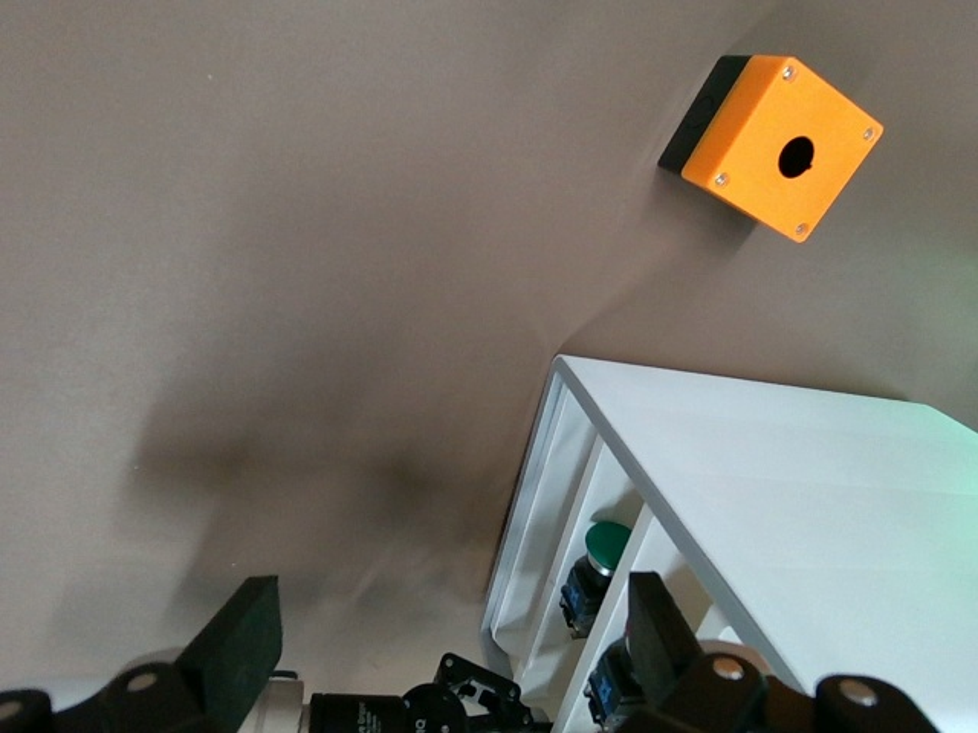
Give the two-axis move, ignoring depth, that centers the gripper on the orange box at (773, 145). (Unit: inches) Answer in JSON. Positive means right and down. Answer: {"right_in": 6.3, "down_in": -6.3}
What is the current distance between the fingertips and the green-capped button at (607, 542), in inches? Answer in JSON. Answer: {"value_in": 9.0}
From the fingertips, how far forward (along the gripper axis) is the orange box at (773, 145), in inches? Answer in JSON. Answer: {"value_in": 6.4}
